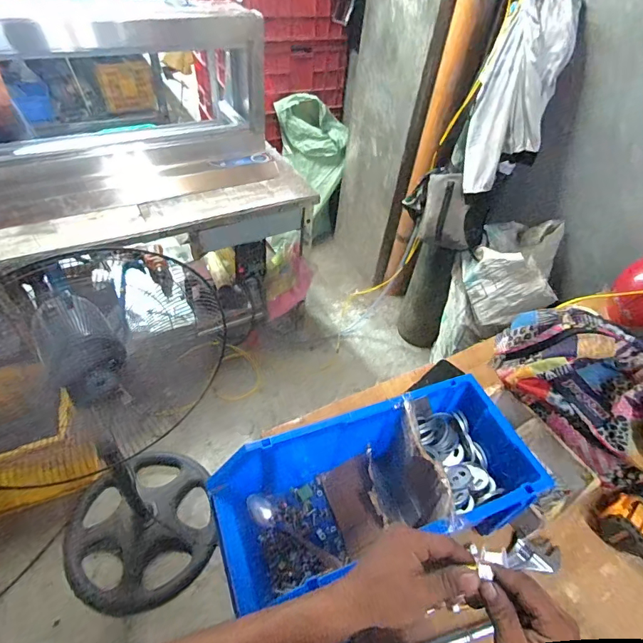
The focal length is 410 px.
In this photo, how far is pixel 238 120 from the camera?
1.658 meters

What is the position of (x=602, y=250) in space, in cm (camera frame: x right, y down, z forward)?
(91.9, -23.3, 135.0)

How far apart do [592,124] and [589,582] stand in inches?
48.99

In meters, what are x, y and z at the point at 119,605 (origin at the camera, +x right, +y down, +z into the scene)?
(-0.582, 0.818, 1.189)

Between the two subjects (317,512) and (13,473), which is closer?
(317,512)

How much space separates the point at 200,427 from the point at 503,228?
1.396 meters

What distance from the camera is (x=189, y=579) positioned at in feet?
4.289

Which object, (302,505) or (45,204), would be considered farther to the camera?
(45,204)

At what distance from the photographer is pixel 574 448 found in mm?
713

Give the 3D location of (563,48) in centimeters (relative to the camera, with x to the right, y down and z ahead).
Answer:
(67.0, -75.6, 113.8)

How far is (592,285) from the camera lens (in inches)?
54.62

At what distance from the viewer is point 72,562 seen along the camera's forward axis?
4.143 feet

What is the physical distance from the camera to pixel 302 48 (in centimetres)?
205.3

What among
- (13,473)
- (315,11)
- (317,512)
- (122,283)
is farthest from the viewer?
(315,11)

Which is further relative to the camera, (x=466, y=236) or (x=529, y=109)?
(x=466, y=236)

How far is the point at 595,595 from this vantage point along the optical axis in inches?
25.05

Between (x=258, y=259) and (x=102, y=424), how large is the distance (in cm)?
90.8

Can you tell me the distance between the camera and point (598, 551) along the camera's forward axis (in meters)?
0.686

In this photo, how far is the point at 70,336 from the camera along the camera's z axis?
2.482 ft

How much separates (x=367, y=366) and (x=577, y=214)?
1.032 metres

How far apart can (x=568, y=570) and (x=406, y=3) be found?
5.826ft

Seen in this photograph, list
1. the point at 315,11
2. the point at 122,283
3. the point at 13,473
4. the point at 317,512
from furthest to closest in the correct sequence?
the point at 315,11, the point at 122,283, the point at 13,473, the point at 317,512

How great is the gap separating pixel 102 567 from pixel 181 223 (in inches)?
43.12
